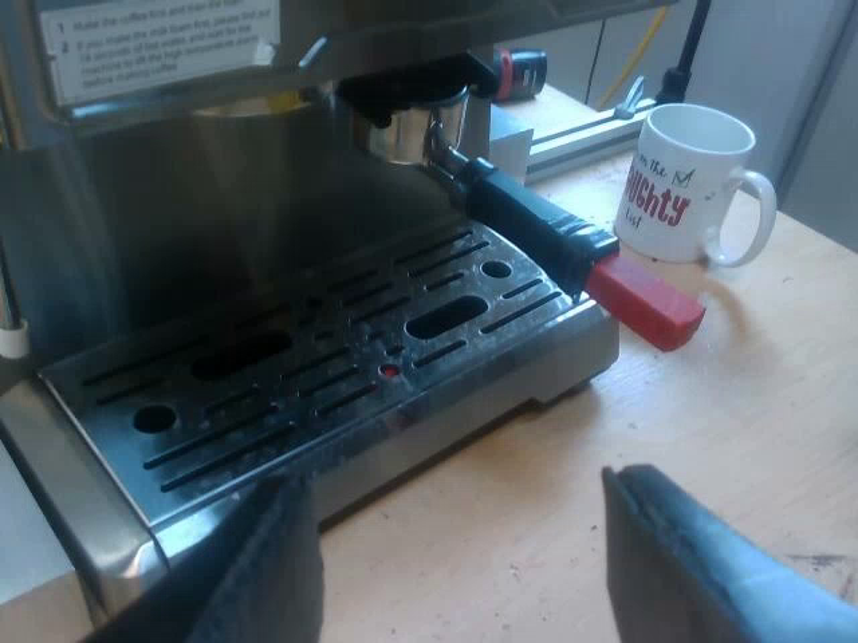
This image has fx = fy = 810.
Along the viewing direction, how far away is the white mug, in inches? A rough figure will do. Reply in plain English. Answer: The camera depth at the white mug is 23 in.
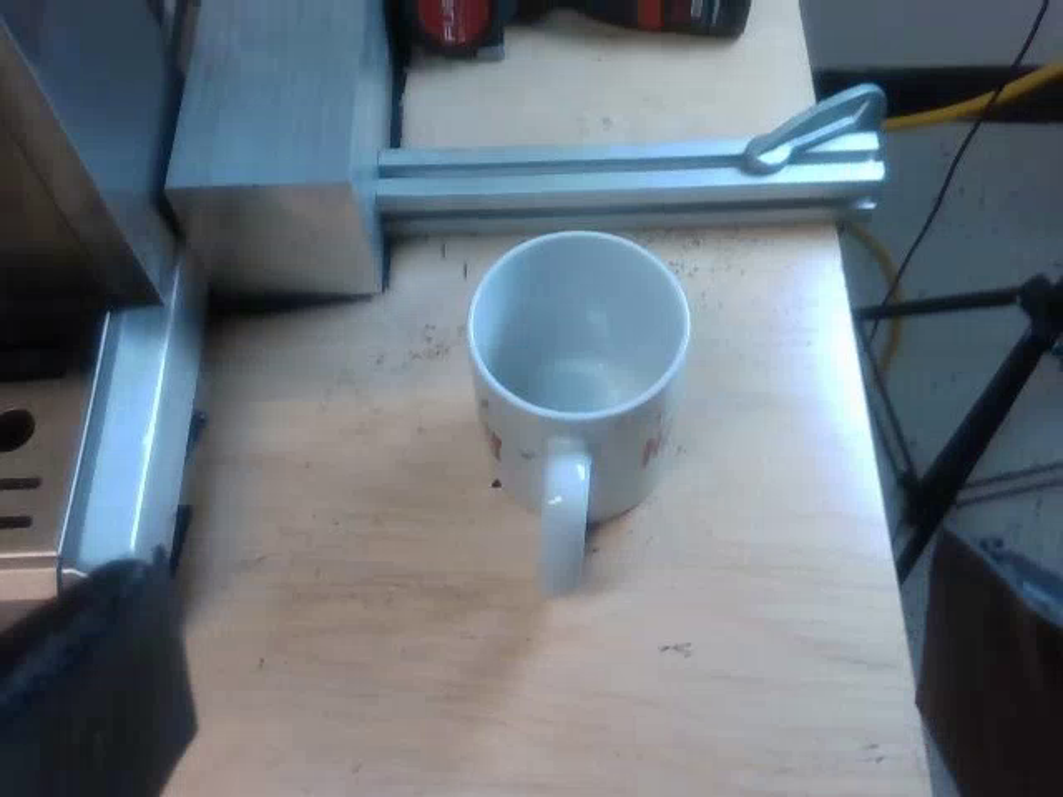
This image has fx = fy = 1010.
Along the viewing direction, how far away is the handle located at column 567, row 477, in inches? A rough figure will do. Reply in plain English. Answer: The camera depth at the handle located at column 567, row 477 is 14 in.
